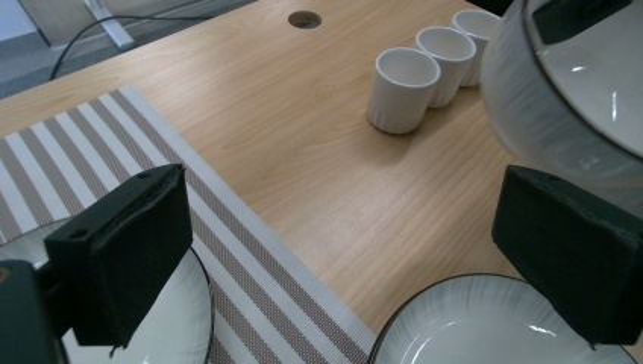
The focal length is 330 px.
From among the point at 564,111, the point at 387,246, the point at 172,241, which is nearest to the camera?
the point at 172,241

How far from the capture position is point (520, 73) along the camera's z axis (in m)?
0.142

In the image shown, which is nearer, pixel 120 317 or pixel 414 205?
pixel 120 317

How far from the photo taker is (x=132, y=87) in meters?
0.373

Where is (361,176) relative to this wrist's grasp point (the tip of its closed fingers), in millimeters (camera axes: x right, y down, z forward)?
(29, -7, 208)

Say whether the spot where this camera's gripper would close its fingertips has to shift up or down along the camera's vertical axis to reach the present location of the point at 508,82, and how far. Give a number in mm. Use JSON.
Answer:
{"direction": "up", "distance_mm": 47}

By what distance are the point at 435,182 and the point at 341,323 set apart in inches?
6.38

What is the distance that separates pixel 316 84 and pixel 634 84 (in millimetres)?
283

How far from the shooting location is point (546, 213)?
76 mm

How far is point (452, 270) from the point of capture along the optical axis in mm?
270

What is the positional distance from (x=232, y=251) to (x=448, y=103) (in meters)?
0.293

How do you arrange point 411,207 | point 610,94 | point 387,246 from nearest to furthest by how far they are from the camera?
1. point 610,94
2. point 387,246
3. point 411,207

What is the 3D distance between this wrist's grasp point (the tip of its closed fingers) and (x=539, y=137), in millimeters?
95

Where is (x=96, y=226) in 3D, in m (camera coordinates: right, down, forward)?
(-0.043, 0.009, 0.062)

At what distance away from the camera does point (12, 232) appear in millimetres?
266

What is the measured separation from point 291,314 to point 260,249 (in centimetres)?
5.8

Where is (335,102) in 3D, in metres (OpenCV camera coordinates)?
(0.017, -0.091, 0.378)

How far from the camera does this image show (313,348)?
0.230 meters

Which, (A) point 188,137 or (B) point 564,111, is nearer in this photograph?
(B) point 564,111

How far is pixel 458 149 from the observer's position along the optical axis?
347 mm

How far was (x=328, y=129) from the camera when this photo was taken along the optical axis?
1.155 feet

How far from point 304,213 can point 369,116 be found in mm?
136

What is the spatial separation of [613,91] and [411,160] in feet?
0.539

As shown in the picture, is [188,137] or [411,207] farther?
[188,137]

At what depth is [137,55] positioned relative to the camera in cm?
40.7

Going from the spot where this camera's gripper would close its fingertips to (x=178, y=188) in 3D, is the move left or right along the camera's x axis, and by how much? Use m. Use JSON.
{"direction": "left", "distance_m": 0.048}

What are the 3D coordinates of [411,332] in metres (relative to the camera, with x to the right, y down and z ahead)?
(0.061, 0.101, 0.219)
